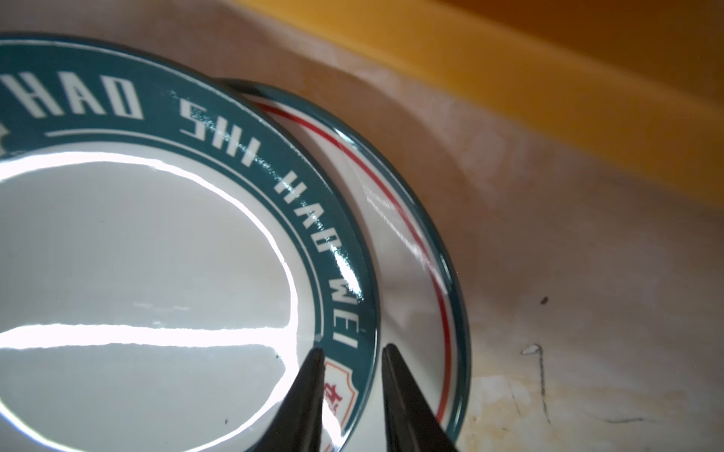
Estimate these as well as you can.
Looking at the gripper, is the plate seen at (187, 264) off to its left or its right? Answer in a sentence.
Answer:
Compared with the jaws, the plate seen at (187, 264) is off to the left.
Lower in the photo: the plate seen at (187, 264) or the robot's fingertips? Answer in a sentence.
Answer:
In the photo, the robot's fingertips appear lower than the plate seen at (187, 264).
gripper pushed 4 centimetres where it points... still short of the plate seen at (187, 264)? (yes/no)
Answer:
no
